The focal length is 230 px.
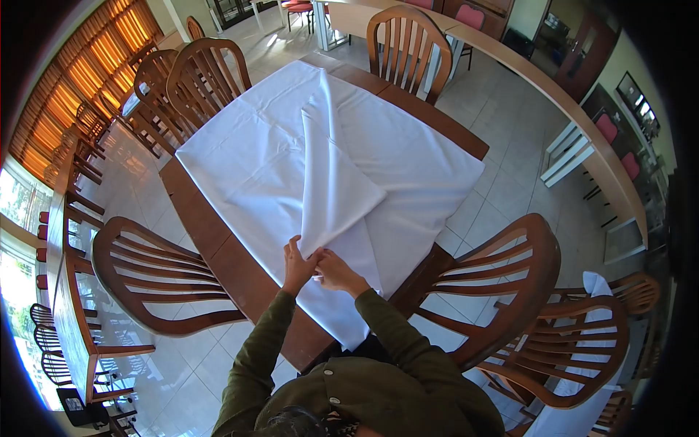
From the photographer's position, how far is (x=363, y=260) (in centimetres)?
57.3

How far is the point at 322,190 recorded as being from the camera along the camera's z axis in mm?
627

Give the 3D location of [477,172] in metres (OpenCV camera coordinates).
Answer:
(0.455, -0.179, 0.636)

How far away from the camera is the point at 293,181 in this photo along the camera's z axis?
656 millimetres

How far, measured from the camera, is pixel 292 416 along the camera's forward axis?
0.562 feet

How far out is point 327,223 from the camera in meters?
0.588

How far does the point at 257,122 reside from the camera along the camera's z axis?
75.4 cm

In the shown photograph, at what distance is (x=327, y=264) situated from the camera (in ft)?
1.604

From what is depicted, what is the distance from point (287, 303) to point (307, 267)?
8.9 cm

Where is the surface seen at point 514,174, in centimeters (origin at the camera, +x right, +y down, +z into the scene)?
(141.5, -41.8, 140.0)

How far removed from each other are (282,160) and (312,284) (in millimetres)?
400

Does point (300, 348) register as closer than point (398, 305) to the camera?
Yes

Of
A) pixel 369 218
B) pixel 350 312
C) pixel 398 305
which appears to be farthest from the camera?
pixel 398 305

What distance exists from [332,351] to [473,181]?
2.165ft

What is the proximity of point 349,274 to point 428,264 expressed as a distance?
0.528 m

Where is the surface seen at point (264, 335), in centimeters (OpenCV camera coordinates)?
(-13.7, 19.5, 34.8)

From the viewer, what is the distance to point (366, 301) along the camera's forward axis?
1.397 feet

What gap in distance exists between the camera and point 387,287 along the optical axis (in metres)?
0.549

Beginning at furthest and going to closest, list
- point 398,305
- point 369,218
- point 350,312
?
1. point 398,305
2. point 369,218
3. point 350,312

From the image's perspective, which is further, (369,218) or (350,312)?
(369,218)

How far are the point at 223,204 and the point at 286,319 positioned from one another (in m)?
0.444

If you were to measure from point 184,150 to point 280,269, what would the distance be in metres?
0.694
